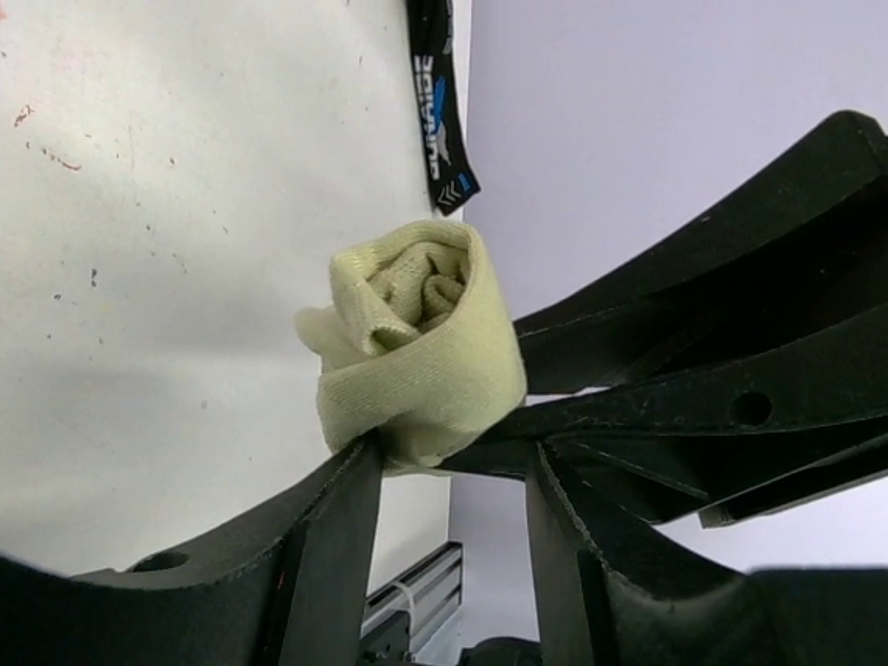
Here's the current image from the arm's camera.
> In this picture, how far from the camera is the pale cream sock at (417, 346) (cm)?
It's roughly 11.4cm from the lens.
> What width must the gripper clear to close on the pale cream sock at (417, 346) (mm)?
About 42mm across.
